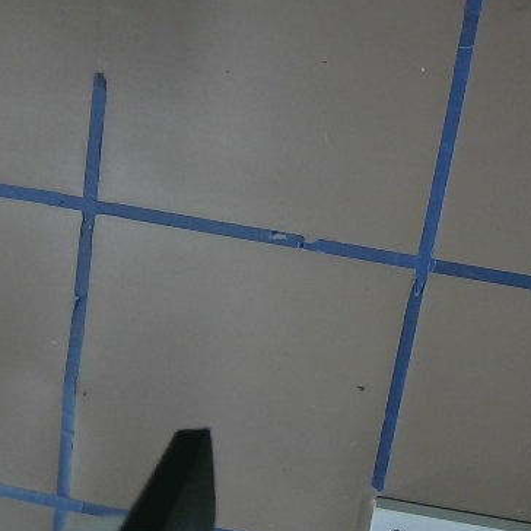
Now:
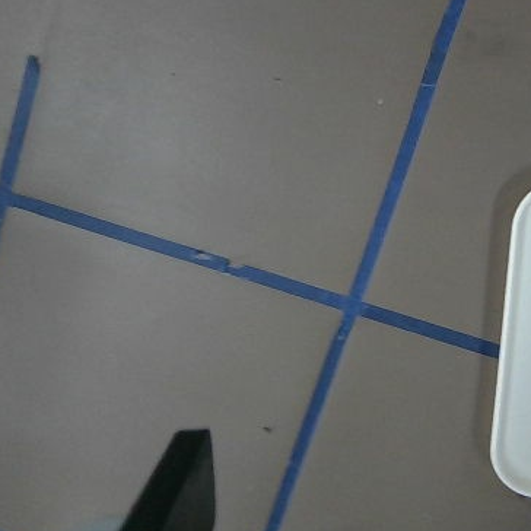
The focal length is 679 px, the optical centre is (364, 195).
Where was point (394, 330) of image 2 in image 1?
[465, 281]
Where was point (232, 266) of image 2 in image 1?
[307, 241]
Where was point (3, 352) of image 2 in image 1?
[111, 348]
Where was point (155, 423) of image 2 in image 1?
[256, 396]
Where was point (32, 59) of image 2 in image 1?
[98, 75]
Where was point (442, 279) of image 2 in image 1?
[504, 227]
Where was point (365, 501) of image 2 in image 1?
[459, 443]
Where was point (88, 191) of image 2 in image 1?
[167, 191]
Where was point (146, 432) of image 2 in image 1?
[249, 405]
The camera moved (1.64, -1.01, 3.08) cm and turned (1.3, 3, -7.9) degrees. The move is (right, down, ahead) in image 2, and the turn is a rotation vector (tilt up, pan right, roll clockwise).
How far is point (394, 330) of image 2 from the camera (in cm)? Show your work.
Match in image 1: (465, 281)
Lens distortion: small
Corrected for the turn = (465, 281) rotated by (-1.3, -3, 7.9) degrees = (416, 307)
Shift in y = 307 - 330 = -23 px
Pixels from centre = 307 - 195 = 112 px
Depth = (focal length * move down - pixels from centre * move ahead) / shift = (679 * (-1.01) - 112 * 3.08) / (-23) = (-685.79 - 344.96) / (-23) = -1030.75 / (-23) = 44.8 cm
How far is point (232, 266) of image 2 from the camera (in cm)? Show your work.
Match in image 1: (307, 241)
Lens distortion: small
Corrected for the turn = (307, 241) rotated by (-1.3, -3, 7.9) degrees = (264, 246)
Shift in x = 264 - 232 = 32 px
Pixels from centre = 264 - 364 = -100 px
Depth = (focal length * move right - pixels from centre * move ahead) / shift = (679 * 1.64 - (-100) * 3.08) / 32 = (1113.56 - (-308)) / 32 = 1421.56 / 32 = 44.4 cm
